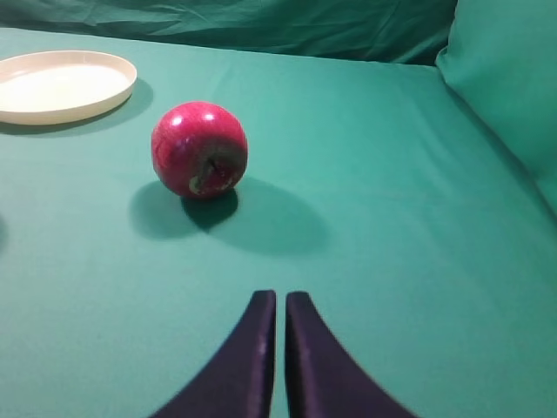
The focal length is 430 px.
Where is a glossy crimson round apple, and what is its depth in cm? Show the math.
Location: (200, 150)
Endpoints: (199, 101), (199, 198)
Size in the image = 198 - 101 = 97 px
Actual size: about 7.8 cm
Distance = focal length * actual size / size in the image = 430 * 7.8 / 97 = 34.6 cm
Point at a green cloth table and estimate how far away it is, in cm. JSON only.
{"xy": [417, 262], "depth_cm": 33.1}
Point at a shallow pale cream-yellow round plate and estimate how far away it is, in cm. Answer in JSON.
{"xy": [63, 86], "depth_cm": 53.3}
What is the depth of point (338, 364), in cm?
8.1
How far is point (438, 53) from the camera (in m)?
0.704
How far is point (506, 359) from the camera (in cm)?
27.0
